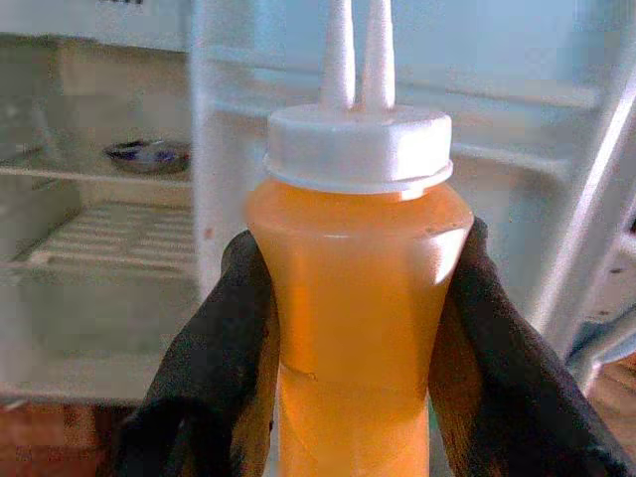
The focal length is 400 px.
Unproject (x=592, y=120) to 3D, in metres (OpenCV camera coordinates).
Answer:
(0.174, -0.072, 0.254)

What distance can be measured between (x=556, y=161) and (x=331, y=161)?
0.896ft

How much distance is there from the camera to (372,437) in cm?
8.5

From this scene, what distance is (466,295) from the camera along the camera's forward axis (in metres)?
0.067

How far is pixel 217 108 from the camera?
372 millimetres

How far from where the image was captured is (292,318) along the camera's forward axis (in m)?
0.075

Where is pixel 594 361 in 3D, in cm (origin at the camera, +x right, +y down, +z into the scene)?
(38.5, 17.6, 56.0)

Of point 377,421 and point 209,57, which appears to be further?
point 209,57

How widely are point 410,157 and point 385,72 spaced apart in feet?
0.050

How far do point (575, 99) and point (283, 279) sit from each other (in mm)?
276

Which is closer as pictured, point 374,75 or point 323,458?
point 374,75

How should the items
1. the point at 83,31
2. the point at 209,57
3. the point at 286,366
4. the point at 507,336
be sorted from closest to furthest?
the point at 507,336 → the point at 286,366 → the point at 209,57 → the point at 83,31

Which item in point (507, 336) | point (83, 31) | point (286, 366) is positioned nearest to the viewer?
point (507, 336)

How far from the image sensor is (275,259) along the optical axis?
7.1 centimetres

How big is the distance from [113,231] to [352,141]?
0.862 meters

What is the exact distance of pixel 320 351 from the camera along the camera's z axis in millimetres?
77

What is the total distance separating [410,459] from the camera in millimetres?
89

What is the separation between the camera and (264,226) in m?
0.070

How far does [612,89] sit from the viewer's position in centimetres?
24.9

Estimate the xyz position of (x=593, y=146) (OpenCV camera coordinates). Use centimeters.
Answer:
(17.7, -5.7, 25.8)

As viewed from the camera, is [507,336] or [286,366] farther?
[286,366]

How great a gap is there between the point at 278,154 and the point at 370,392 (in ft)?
0.163
